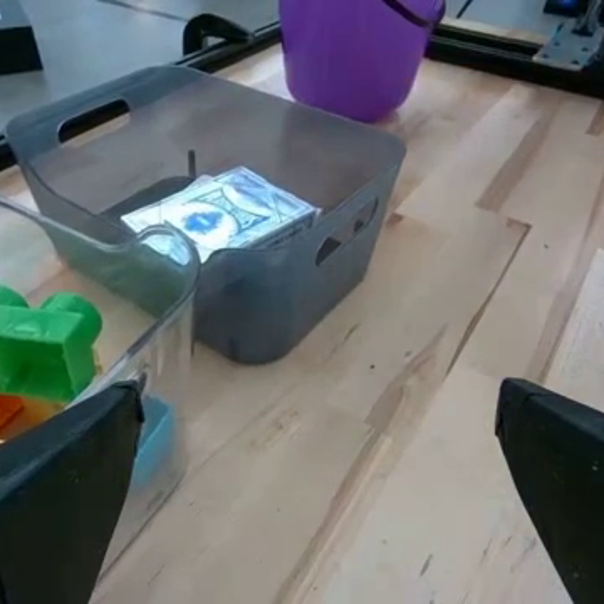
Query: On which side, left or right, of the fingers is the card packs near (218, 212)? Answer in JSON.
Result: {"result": "left"}
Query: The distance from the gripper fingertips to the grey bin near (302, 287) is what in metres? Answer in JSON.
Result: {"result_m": 0.152}
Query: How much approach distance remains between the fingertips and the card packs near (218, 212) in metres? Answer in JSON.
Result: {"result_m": 0.208}
